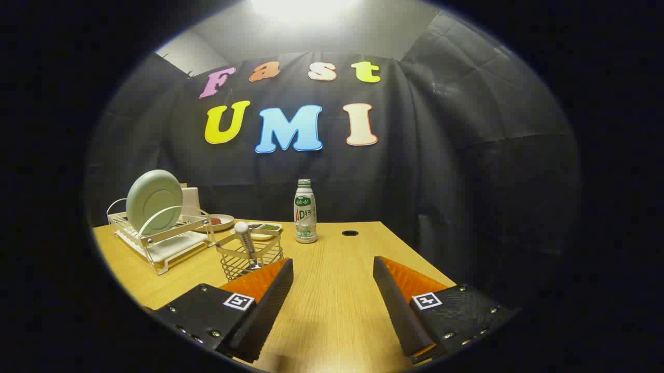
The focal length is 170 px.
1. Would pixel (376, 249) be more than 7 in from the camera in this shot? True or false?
True
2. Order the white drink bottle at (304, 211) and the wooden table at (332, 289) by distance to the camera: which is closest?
The wooden table
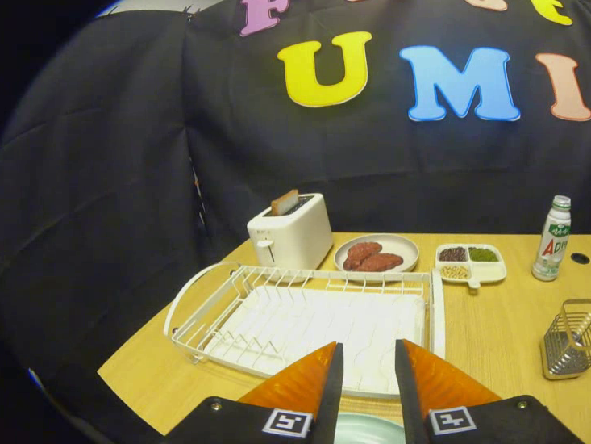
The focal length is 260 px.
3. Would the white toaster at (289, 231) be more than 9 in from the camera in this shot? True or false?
True
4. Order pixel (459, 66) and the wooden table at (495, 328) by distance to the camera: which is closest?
The wooden table at (495, 328)
